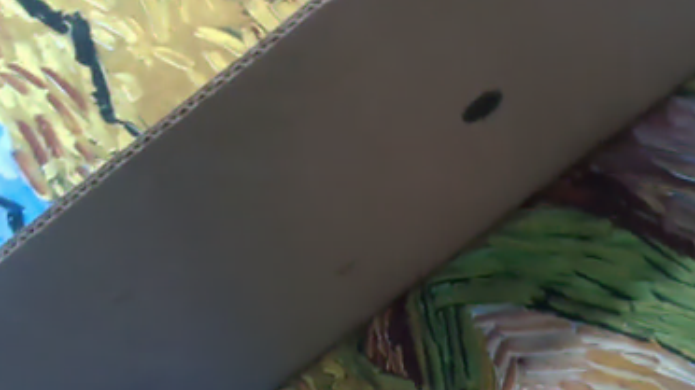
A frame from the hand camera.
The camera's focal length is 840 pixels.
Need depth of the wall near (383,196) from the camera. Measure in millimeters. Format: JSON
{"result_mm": 413}

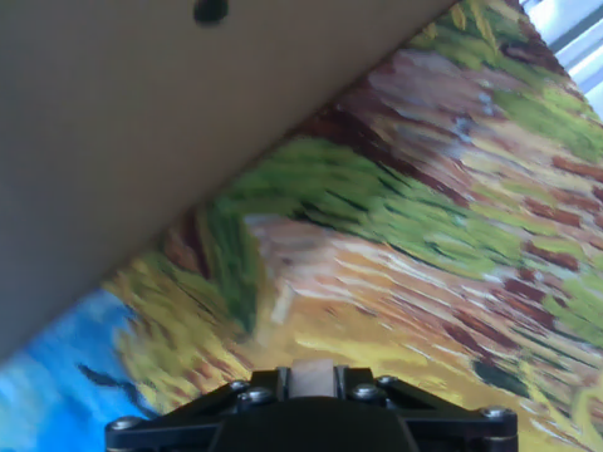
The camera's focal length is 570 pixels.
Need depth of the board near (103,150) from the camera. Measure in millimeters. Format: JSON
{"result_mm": 369}

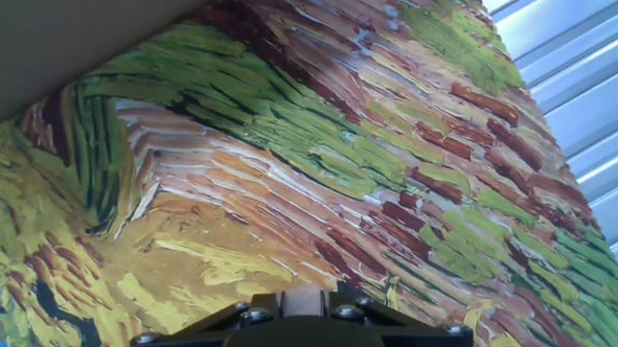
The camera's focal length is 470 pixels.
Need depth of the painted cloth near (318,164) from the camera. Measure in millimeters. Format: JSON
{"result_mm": 363}

